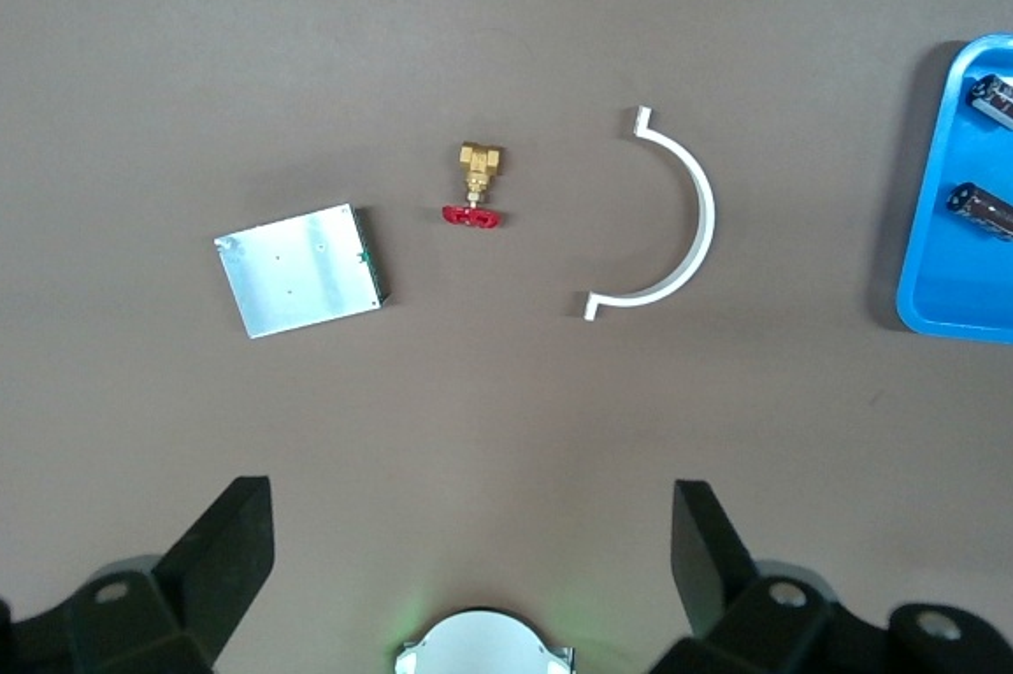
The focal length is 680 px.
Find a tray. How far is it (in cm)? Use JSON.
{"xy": [975, 286], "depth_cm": 63.3}
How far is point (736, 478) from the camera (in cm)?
68.6
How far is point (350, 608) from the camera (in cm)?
73.4
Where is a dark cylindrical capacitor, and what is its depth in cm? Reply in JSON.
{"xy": [971, 200], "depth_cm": 59.0}
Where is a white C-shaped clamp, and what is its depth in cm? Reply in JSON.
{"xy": [706, 200], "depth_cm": 60.2}
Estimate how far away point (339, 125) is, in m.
0.622
